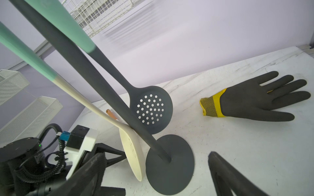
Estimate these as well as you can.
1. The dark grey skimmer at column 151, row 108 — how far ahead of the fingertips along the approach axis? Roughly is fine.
15 centimeters
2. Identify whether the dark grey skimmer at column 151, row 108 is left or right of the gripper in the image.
Left
